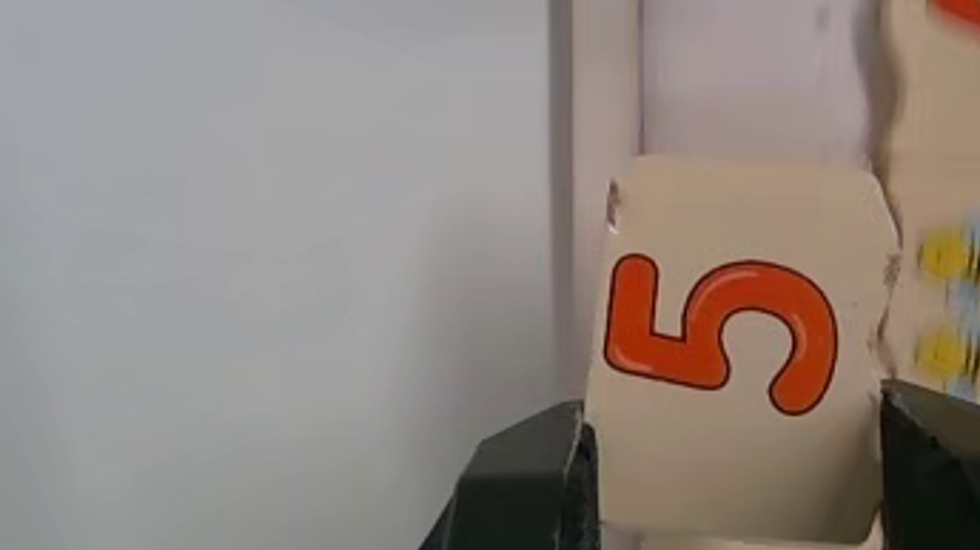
For a grab at the centre of this view, which way should the robot correct to get the loose number tile @ (733,343), left or right? right
To hold on to the loose number tile @ (733,343) for as long as possible while panning, which way should the camera go, left or right? right
